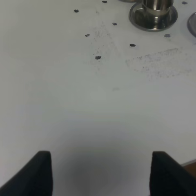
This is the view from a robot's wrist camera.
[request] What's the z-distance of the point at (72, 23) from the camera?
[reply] Somewhere near 0.497 m.
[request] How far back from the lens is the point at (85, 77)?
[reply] It's roughly 0.421 m from the lens.
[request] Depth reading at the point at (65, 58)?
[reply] About 0.446 m.
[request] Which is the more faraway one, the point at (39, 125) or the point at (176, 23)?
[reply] The point at (176, 23) is further away.
